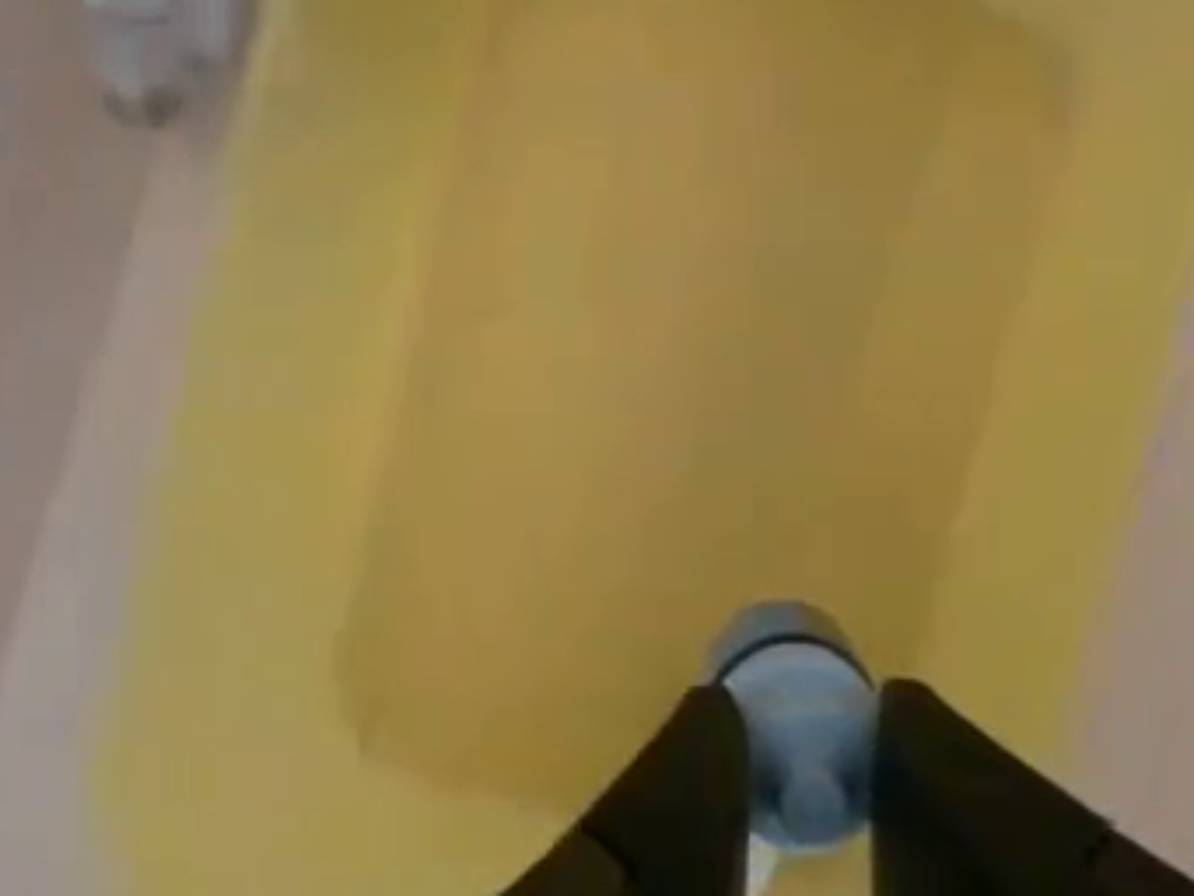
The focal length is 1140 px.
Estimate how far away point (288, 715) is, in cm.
21.4
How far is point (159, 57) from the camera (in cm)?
17.8
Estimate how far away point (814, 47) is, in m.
0.205
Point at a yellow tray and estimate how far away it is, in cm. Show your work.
Pixel: (719, 183)
Edges: (209, 302), (1129, 503)
Size in the image = sqrt((1129 - 209)**2 + (503 - 302)**2) = 942 px
Real size ~ 17.4 cm
Depth = focal length * real size / size in the image = 1140 * 17.4 / 942 = 21.1 cm
